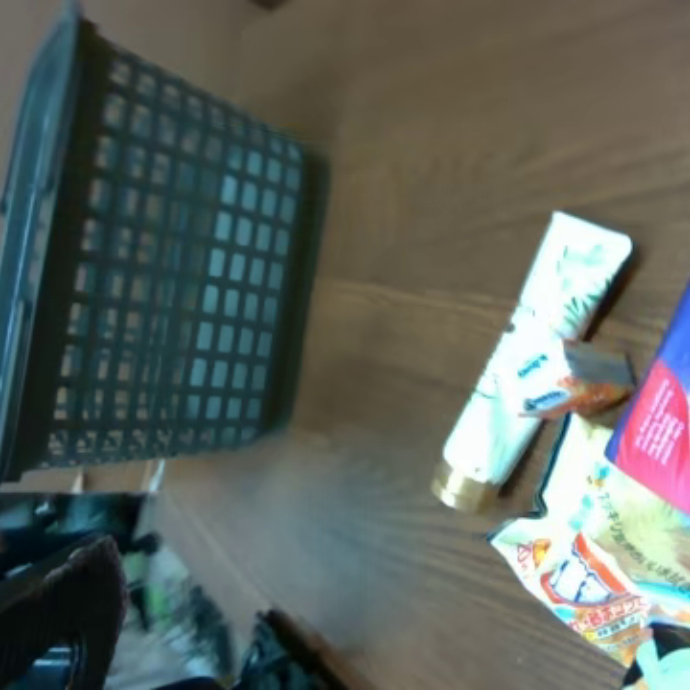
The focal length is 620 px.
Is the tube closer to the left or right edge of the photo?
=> right
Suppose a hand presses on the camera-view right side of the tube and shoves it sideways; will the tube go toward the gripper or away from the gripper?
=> toward the gripper
